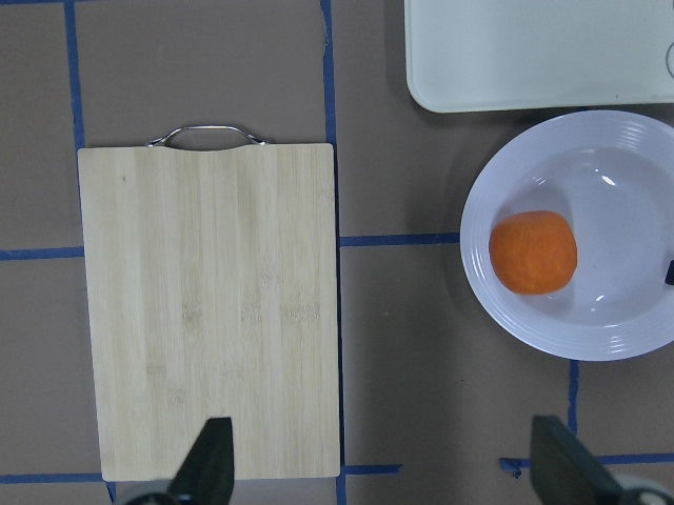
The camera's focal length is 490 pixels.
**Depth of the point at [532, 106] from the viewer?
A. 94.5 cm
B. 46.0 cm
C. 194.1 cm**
B. 46.0 cm

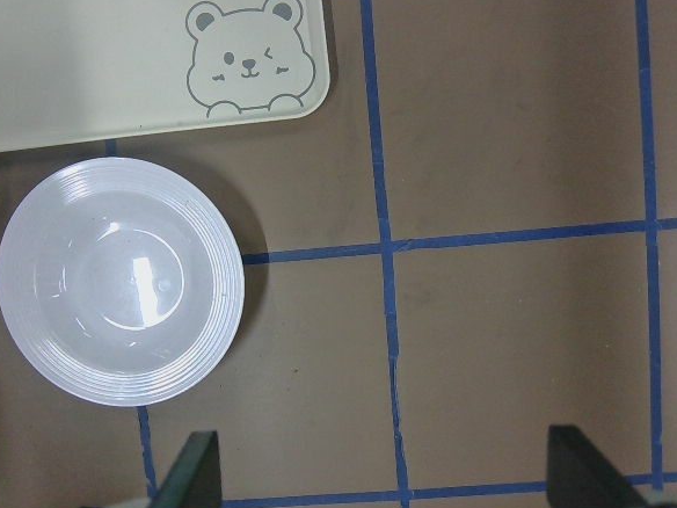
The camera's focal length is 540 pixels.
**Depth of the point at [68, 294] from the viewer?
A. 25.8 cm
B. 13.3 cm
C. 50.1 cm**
C. 50.1 cm

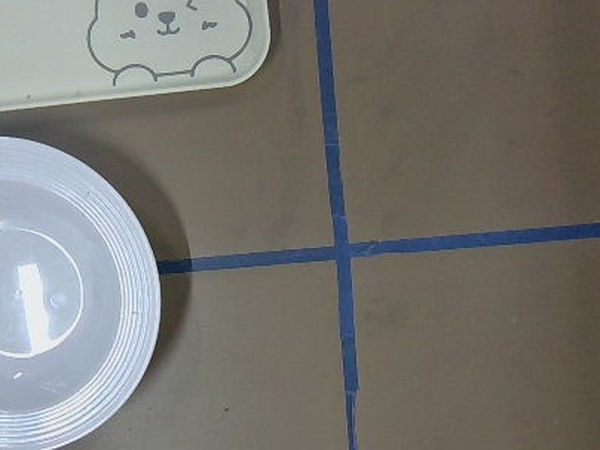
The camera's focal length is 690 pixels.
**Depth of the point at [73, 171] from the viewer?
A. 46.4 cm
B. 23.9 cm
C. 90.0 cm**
A. 46.4 cm

